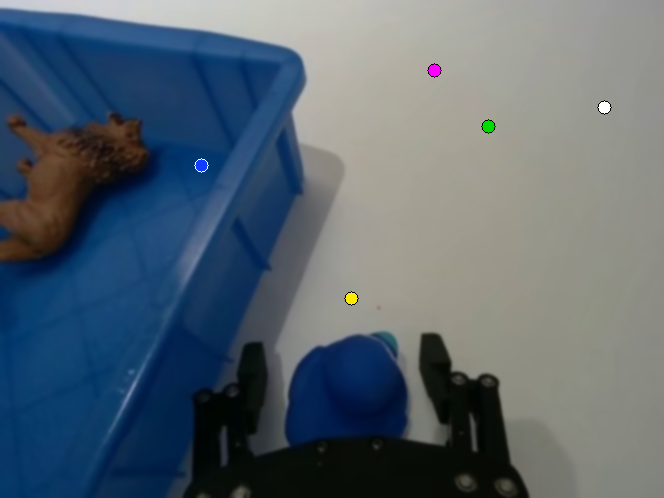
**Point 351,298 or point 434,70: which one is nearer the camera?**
Point 351,298

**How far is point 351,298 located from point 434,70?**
16.3 cm

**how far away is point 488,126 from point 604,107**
6.8 cm

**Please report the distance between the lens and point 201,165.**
23.4 cm

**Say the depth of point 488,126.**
23.6 cm

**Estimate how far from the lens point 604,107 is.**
23.5 cm

